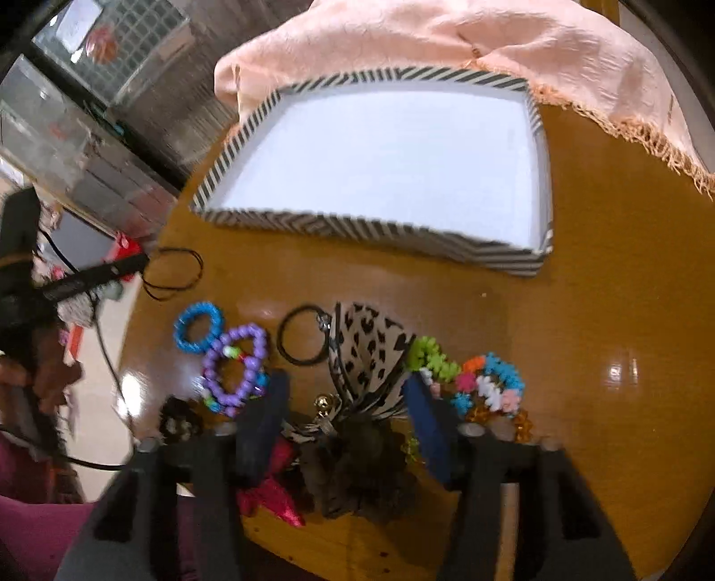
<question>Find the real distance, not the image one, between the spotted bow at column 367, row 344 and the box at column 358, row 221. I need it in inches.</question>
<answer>It comes to 3.1 inches.</answer>
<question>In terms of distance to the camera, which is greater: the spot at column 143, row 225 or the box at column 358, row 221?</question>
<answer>The spot at column 143, row 225 lies farther out.</answer>
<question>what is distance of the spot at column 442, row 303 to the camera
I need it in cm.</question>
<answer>Approximately 16.9 centimetres.</answer>
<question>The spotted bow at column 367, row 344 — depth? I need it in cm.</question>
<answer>Estimated at 14.7 centimetres.</answer>
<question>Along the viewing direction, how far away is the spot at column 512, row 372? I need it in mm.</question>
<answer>133 millimetres, roughly.</answer>
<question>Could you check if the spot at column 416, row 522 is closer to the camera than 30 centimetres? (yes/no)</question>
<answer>Yes.</answer>
